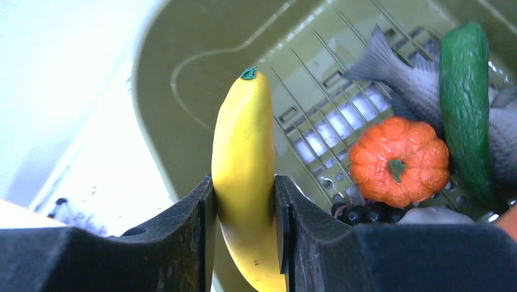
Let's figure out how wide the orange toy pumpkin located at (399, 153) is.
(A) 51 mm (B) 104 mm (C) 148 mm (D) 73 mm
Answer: D
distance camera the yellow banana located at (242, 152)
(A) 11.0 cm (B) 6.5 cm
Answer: A
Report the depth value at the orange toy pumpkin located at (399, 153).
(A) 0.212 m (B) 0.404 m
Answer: A
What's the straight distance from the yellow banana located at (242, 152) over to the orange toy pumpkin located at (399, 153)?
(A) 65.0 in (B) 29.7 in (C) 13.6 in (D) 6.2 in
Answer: D
